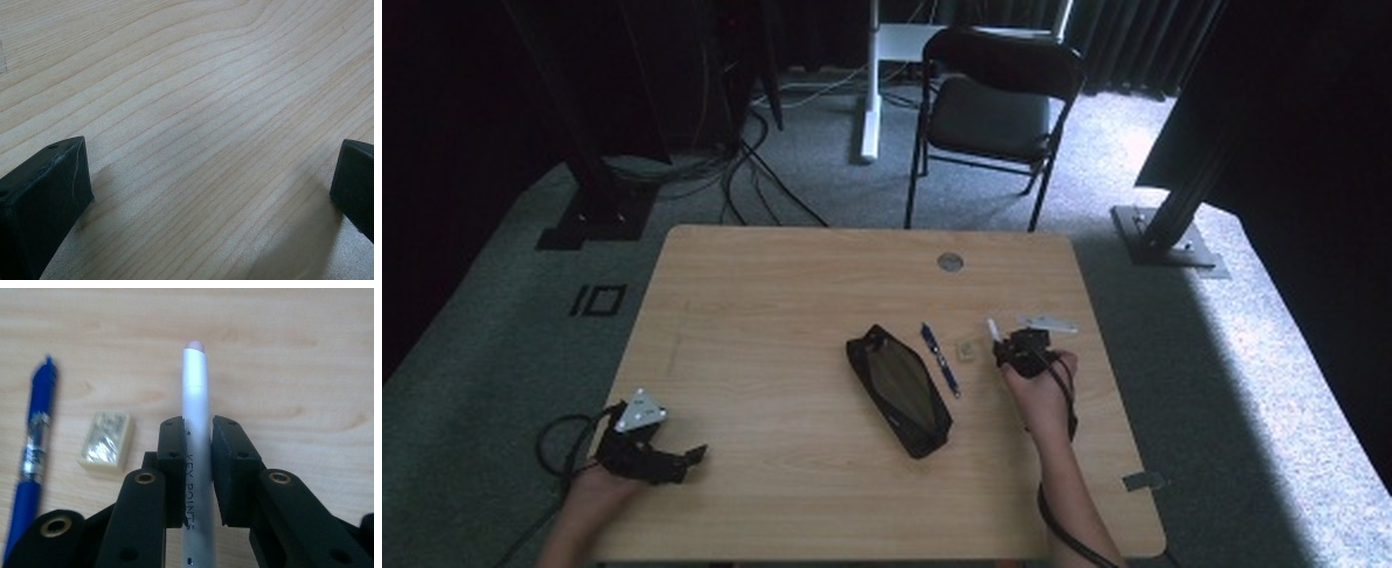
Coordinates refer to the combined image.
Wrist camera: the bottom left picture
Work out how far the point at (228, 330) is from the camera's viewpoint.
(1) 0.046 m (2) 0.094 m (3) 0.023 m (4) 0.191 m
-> (4) 0.191 m
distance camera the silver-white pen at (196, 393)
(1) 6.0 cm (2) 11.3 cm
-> (2) 11.3 cm
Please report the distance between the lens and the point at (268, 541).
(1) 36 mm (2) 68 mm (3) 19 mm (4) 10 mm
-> (2) 68 mm
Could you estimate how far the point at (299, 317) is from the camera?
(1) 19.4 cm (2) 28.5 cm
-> (1) 19.4 cm
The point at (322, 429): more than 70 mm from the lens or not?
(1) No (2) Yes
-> (2) Yes
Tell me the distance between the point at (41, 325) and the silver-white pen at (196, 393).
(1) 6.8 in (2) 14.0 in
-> (1) 6.8 in
